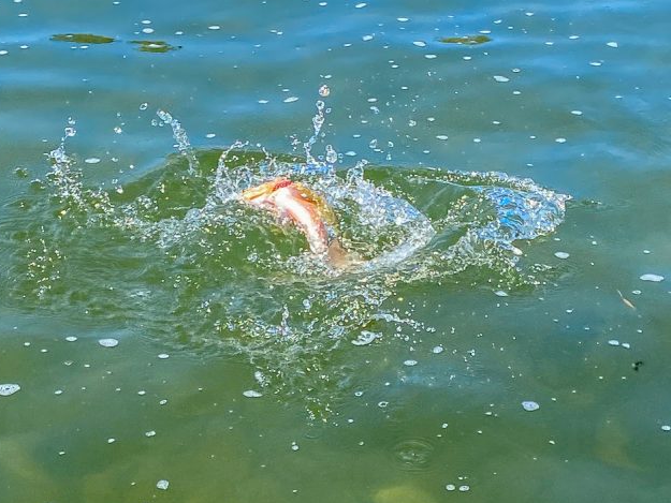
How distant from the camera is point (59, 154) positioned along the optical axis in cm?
716

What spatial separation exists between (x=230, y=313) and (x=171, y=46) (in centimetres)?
396

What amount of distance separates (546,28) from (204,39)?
9.97ft

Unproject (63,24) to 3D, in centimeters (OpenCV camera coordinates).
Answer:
(-239, -200, 925)

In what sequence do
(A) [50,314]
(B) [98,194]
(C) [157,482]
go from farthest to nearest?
1. (B) [98,194]
2. (A) [50,314]
3. (C) [157,482]

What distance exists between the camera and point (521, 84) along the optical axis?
8.38 metres

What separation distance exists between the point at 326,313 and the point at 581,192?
7.38 ft

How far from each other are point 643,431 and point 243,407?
1.92 meters

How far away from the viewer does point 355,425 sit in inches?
195

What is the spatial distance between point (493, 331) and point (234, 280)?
1.45 meters

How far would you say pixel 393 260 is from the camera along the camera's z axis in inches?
239

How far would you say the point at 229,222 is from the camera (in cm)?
632

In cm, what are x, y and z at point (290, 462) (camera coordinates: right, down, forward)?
(-20, 96, 476)

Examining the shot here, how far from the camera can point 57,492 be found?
460cm

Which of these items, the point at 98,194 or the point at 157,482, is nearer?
the point at 157,482

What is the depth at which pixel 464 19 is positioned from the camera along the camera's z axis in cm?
946

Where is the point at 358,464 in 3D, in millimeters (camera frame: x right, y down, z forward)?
(102, 965, 4747)

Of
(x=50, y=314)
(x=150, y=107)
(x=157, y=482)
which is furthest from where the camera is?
(x=150, y=107)

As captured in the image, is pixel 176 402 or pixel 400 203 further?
pixel 400 203

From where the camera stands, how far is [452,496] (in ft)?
15.1

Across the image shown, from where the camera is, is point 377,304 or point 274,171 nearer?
point 377,304

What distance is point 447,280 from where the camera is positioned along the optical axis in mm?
5957

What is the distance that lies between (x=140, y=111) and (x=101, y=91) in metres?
0.47
